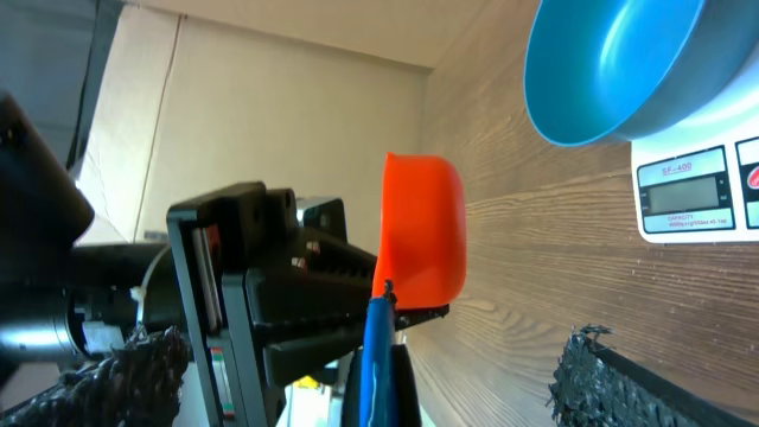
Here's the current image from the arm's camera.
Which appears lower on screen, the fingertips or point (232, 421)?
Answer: Point (232, 421) is lower in the photo.
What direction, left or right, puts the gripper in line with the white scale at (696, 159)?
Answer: Looks like right.
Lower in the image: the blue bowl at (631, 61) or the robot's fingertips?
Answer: In the image, the robot's fingertips appear lower than the blue bowl at (631, 61).
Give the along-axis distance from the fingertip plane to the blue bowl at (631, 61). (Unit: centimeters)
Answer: 27.0 cm forward.
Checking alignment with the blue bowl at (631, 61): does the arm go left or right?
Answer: The blue bowl at (631, 61)? right.
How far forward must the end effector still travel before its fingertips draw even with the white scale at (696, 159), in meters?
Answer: 0.189 m or so.
